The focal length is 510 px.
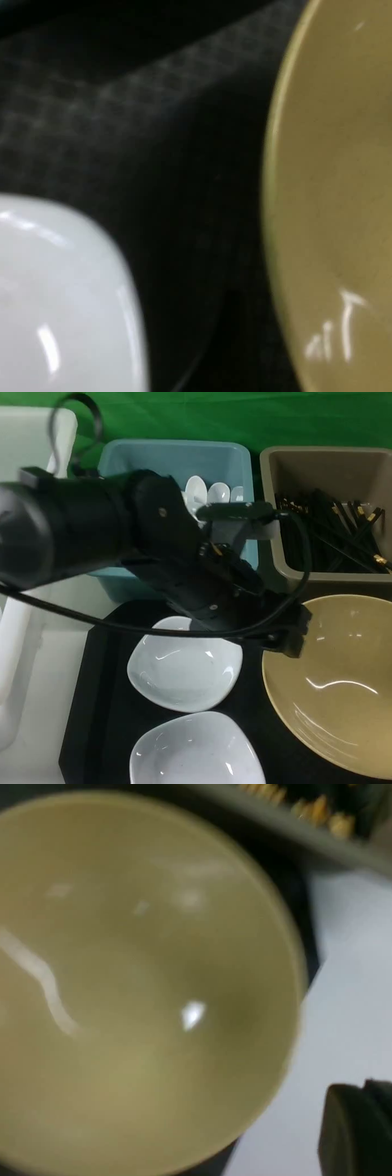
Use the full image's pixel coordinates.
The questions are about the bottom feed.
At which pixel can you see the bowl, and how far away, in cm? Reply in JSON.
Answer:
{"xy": [95, 983], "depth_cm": 35.8}

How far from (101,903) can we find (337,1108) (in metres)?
0.267

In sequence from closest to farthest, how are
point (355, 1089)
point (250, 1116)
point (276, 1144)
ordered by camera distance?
point (355, 1089) < point (250, 1116) < point (276, 1144)

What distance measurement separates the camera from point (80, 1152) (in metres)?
0.286

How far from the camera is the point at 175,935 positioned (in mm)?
345

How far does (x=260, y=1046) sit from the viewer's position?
0.999 feet

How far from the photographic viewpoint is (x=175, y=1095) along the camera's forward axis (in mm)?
318

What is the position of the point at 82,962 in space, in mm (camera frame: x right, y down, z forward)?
(-79, -12, 356)

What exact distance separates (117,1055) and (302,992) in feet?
0.430

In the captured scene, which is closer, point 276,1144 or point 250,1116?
point 250,1116

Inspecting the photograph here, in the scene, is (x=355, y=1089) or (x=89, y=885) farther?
(x=89, y=885)

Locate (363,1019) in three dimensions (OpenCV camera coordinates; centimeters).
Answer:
(12.4, 2.9, 38.8)

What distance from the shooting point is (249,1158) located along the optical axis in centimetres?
36.1

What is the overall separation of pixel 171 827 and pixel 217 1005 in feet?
0.380

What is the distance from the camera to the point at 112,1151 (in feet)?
0.948

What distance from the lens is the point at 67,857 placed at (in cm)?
31.5

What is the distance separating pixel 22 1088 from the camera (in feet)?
1.016

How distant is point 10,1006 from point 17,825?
11.4cm
